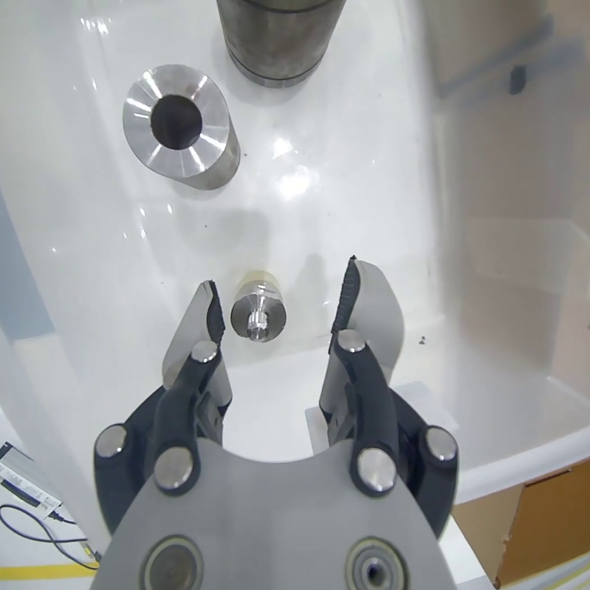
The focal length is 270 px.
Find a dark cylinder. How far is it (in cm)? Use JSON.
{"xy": [280, 39], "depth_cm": 9.3}
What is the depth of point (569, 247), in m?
0.089
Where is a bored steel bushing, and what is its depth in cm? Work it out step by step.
Position in the image: (180, 131)
Endpoints: (129, 144), (229, 114)
Size in pixels = sqrt((229 - 129)^2 + (144 - 114)^2) = 104 px
Physical size: about 3.7 cm
Depth = focal length * physical size / size in pixels = 270 * 3.7 / 104 = 9.6 cm
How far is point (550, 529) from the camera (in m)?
0.199
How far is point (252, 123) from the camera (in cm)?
13.7
